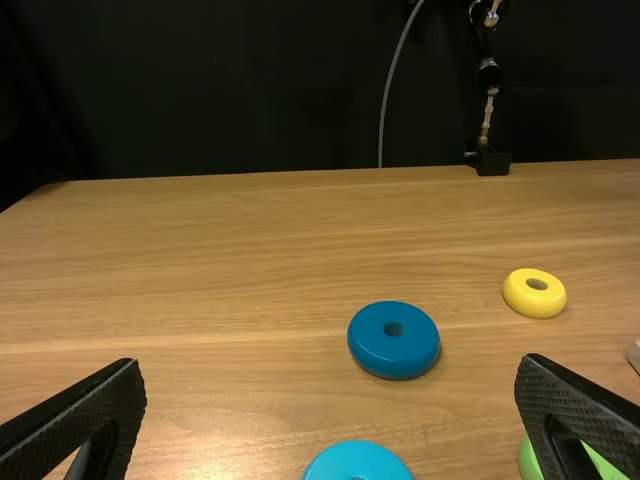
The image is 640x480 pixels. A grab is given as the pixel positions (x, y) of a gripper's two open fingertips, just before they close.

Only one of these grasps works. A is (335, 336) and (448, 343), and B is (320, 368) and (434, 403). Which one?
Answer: A

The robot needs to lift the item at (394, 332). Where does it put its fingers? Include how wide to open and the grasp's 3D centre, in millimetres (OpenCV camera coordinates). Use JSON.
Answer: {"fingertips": [[334, 337], [452, 353]], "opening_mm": 87, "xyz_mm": [51, 80, 290]}

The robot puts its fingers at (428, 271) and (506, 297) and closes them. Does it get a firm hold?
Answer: No

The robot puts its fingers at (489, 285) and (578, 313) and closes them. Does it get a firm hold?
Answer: Yes

